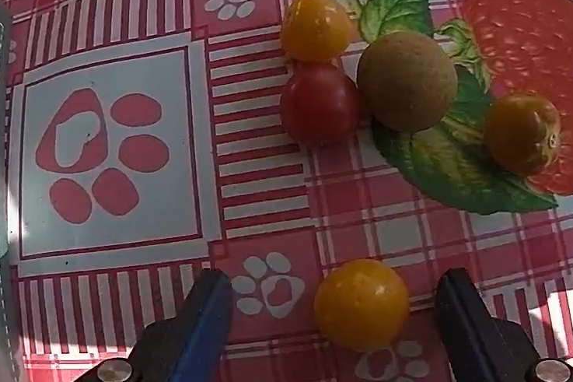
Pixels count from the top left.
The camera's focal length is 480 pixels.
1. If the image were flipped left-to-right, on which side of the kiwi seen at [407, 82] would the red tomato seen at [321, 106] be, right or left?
right
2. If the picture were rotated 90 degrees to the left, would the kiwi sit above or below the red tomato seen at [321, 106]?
above
